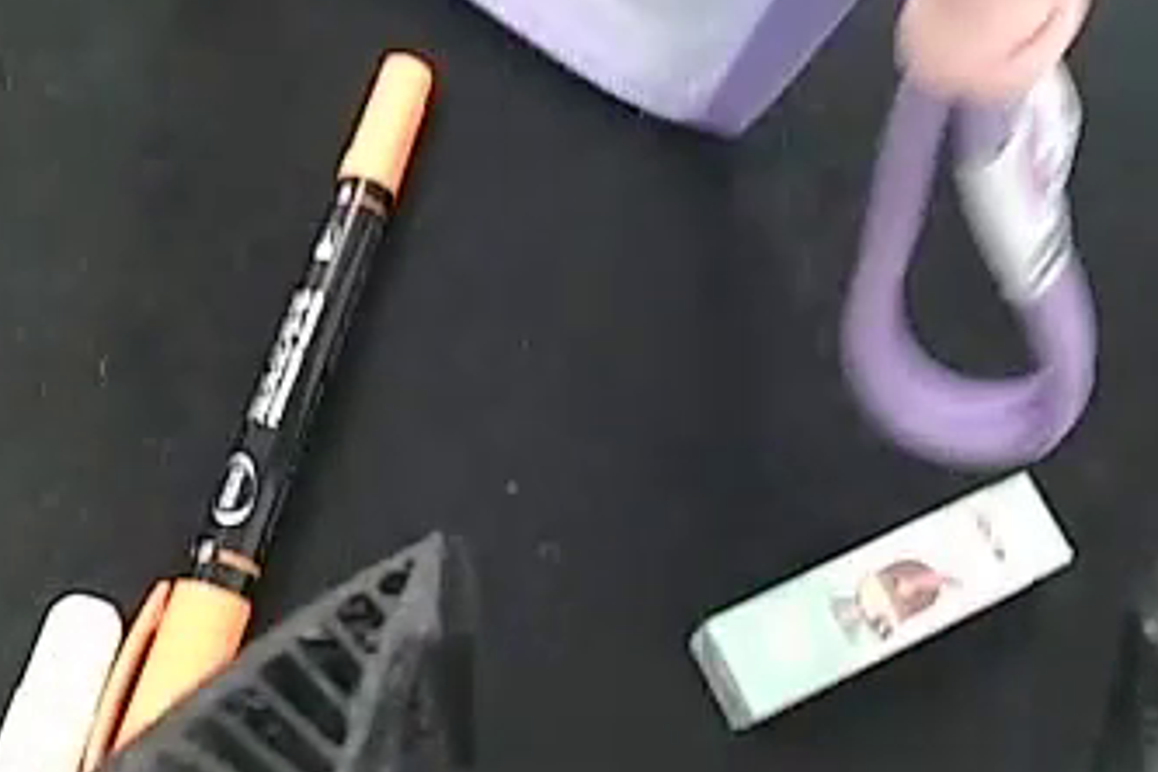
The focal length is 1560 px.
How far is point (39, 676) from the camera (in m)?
0.23
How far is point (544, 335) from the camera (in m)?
0.26
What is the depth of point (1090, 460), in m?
0.27
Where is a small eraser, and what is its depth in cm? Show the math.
Position in the image: (867, 606)
Edge pixels: (708, 684), (1050, 512)
Span in the image = √((1050 - 708)² + (684 - 512)²) = 383 px
Physical span ≈ 6.4 cm
Distance = focal length · physical span / span in the image = 1560 · 6.4 / 383 = 26.1 cm
